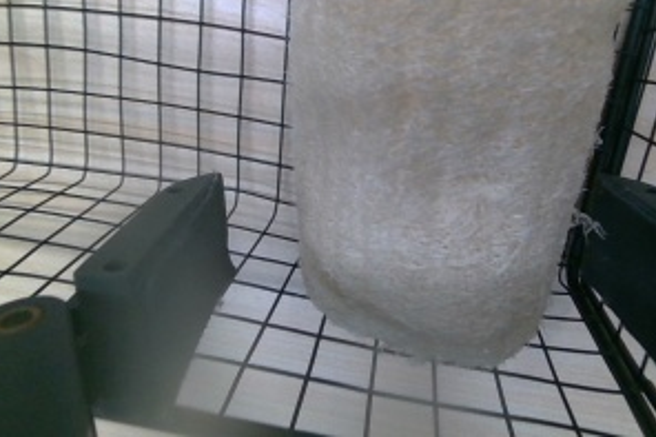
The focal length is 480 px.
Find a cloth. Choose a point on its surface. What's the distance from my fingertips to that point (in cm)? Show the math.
Where the fingertips would meet: at (400, 198), depth ≈ 11.2 cm
Cloth: at (448, 147), depth ≈ 8.1 cm
Forward = object depth − fingertip depth = 8.1 − 11.2 = -3.1 cm
Right of the fingertips ≈ 0.6 cm
Down from the fingertips ≈ -1.0 cm
Total distance = √(forward² + right² + down²) = √((-3.1)² + 0.6² + (-1.0)²) = 3.3 cm
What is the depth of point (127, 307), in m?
0.061
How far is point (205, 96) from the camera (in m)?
0.151
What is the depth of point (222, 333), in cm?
17.4
